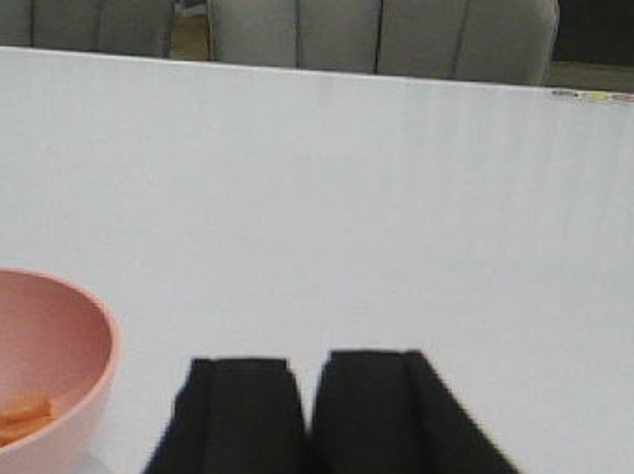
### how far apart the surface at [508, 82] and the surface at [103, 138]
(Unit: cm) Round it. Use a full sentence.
As the crow flies, the surface at [508, 82] to the surface at [103, 138] is 67 cm.

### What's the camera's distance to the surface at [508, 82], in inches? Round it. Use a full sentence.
From the lens, the surface at [508, 82] is about 48 in away.

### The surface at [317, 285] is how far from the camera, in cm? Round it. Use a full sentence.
Along the camera's viewing axis, the surface at [317, 285] is 53 cm out.

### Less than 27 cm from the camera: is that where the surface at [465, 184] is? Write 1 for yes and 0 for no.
0

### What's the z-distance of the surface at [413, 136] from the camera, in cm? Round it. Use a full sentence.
The estimated depth of the surface at [413, 136] from the camera is 76 cm.

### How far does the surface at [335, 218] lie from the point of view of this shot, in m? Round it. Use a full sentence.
The distance from the camera to the surface at [335, 218] is 0.61 m.

